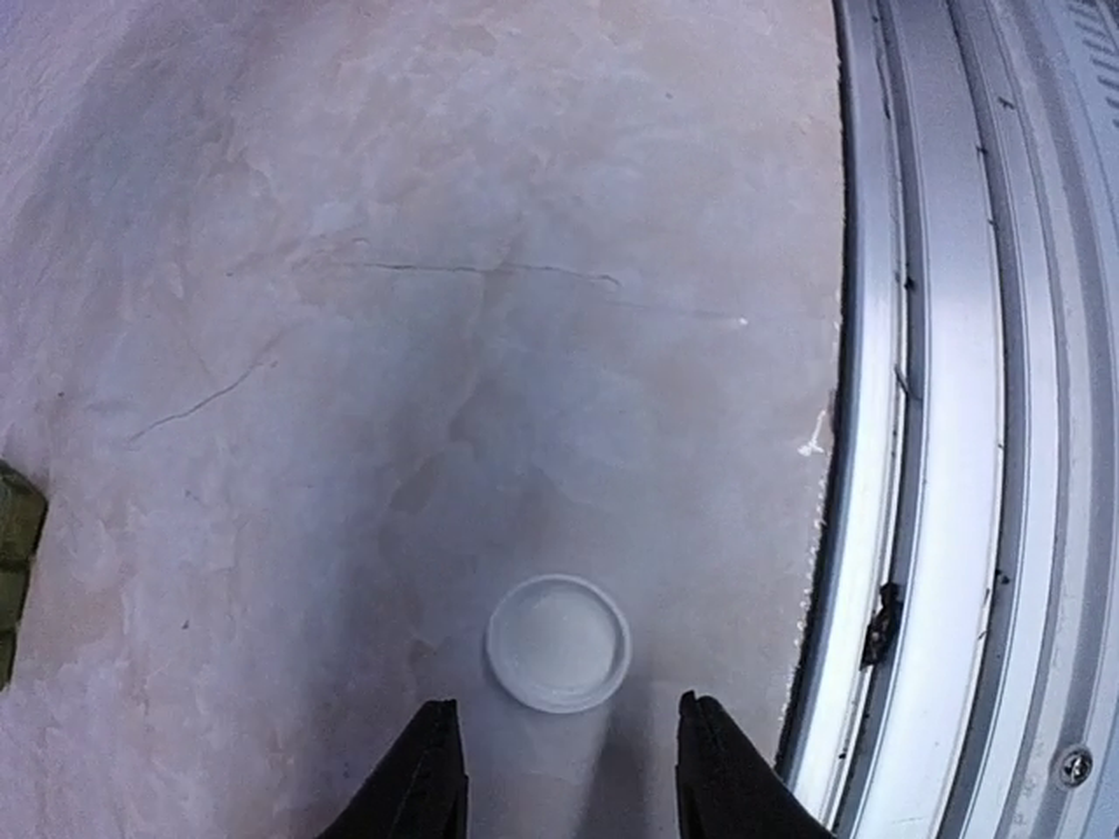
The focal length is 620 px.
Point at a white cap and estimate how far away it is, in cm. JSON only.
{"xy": [556, 637], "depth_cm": 13.3}
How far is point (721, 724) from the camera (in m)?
0.080
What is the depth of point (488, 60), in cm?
17.9
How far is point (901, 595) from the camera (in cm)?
12.1
